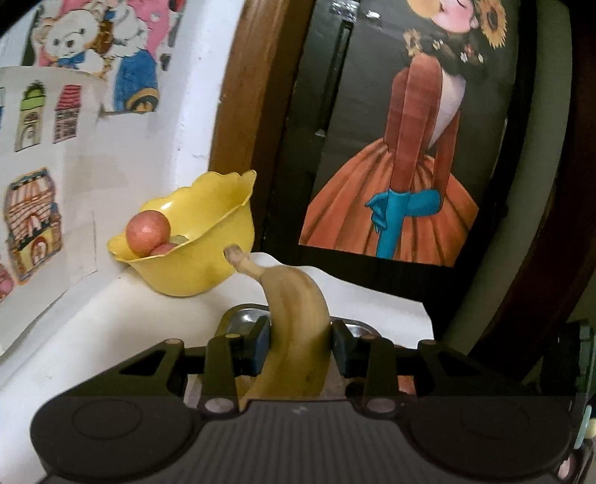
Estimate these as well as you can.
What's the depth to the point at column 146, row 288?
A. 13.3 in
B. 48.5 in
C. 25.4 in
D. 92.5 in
A
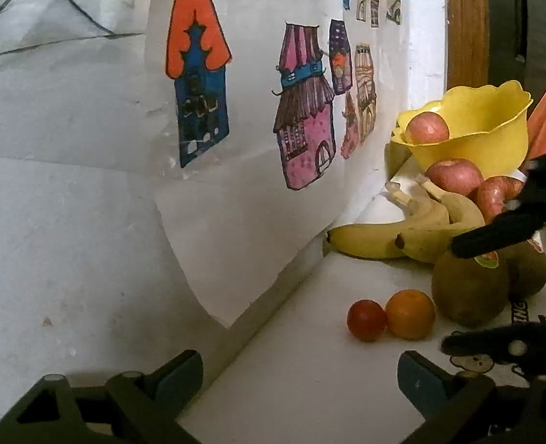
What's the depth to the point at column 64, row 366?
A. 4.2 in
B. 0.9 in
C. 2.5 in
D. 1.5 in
A
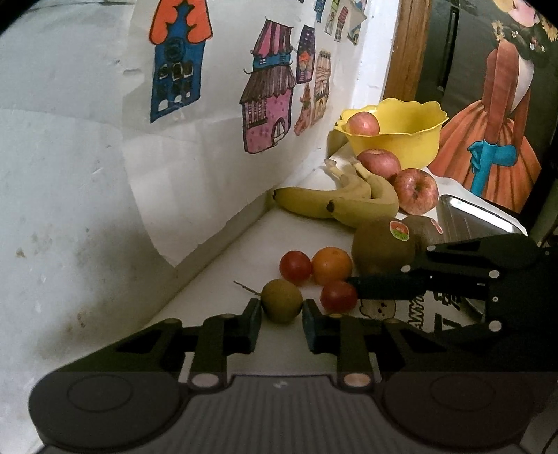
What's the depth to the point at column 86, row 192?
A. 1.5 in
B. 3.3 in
B
